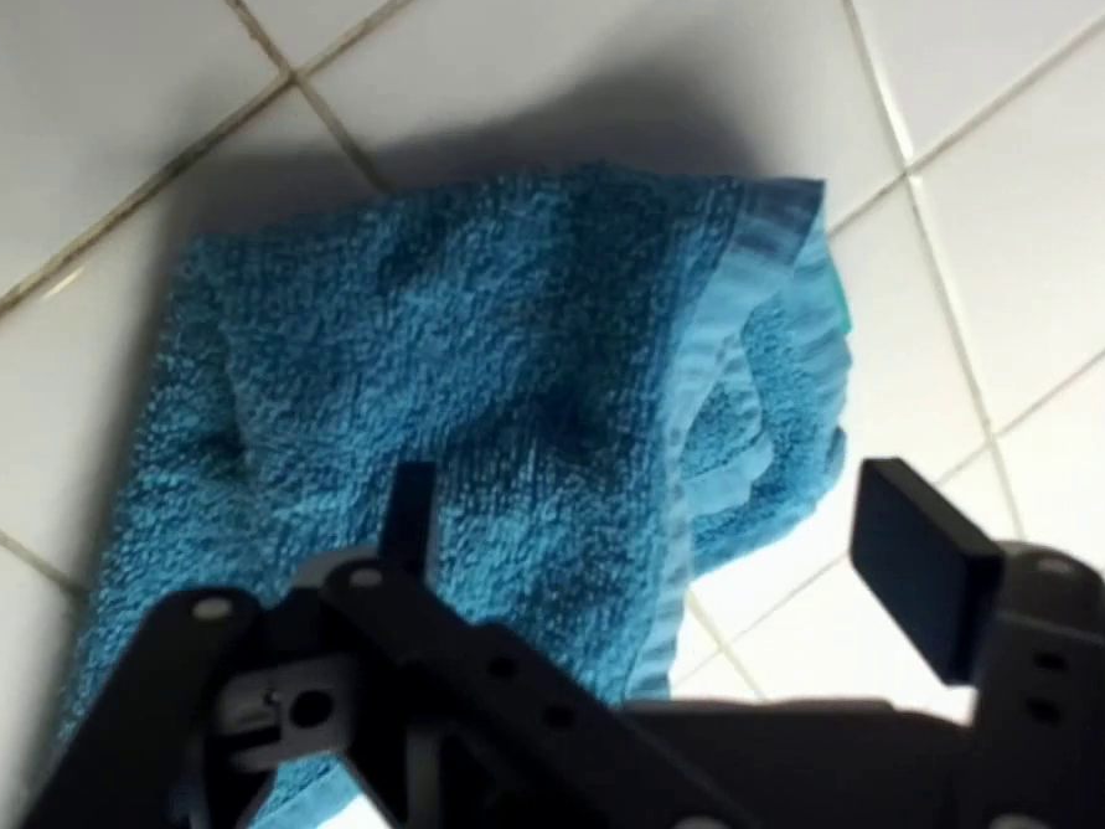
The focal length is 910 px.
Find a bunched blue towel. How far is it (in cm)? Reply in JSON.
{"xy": [450, 344], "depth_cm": 18.5}
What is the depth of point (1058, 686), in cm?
9.0
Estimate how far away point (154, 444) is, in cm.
18.7
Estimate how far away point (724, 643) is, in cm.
30.1
